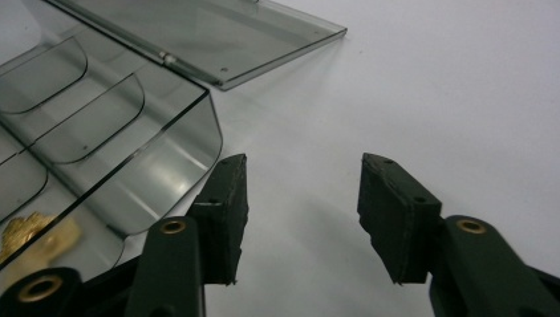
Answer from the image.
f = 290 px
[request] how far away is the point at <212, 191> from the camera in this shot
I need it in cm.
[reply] 7.7 cm
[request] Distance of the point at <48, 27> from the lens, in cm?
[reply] 19.6 cm
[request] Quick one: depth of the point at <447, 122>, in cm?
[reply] 15.8 cm
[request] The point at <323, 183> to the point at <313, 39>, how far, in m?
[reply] 0.116 m
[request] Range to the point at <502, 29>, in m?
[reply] 0.202 m
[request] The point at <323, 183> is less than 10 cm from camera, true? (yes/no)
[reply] no
